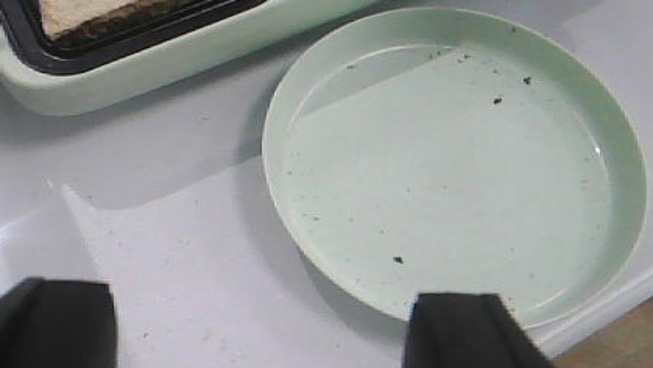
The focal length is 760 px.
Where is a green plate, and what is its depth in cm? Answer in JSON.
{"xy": [448, 155], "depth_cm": 39.4}
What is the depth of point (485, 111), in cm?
40.8
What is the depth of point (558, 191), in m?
0.384
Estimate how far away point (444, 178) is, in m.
0.387
